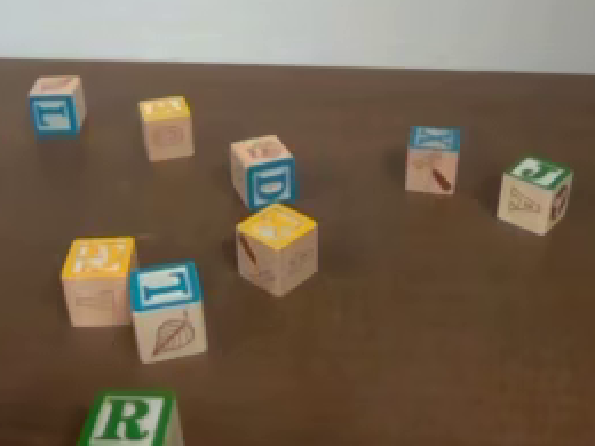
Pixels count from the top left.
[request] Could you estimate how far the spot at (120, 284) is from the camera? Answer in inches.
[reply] It's about 13.8 inches away.
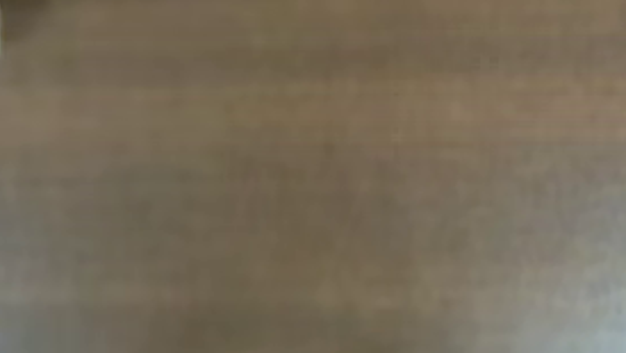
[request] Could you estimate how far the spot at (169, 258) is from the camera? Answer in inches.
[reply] It's about 15.6 inches away.
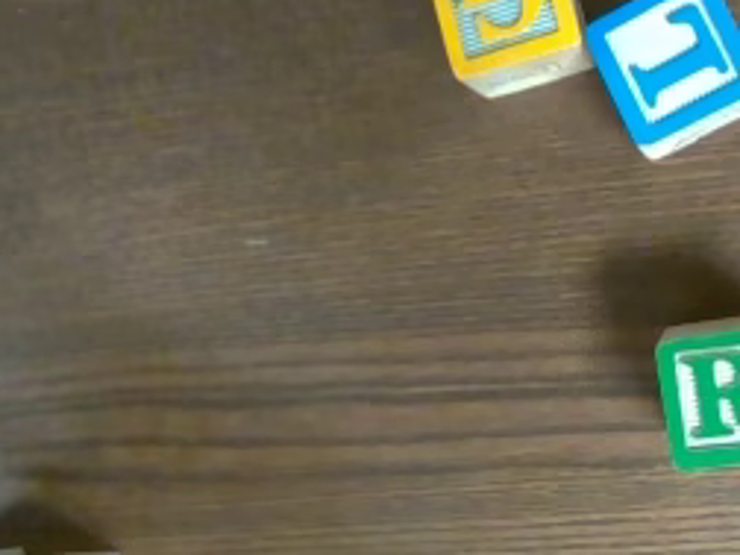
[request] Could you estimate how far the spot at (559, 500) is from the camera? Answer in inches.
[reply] It's about 9.7 inches away.
